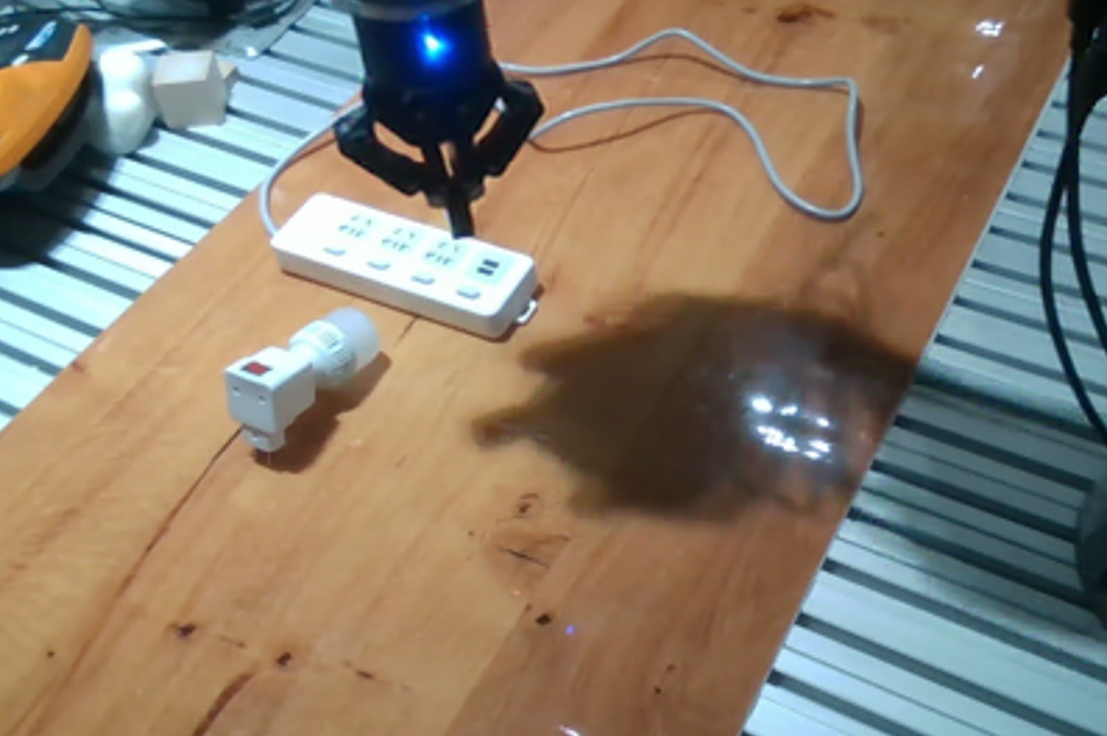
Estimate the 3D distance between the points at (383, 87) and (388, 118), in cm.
3.0
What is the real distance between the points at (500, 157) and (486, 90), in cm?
4.8
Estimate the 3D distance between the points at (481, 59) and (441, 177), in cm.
9.0
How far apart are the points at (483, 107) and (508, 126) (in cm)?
2.4
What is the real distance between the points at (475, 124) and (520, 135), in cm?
2.9
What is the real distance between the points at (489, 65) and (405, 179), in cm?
9.0
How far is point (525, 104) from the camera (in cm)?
77.9
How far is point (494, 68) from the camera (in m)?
0.761
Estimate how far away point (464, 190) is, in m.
0.810
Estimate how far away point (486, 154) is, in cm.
80.6
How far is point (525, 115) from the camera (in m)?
0.783
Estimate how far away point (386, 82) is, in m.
0.723
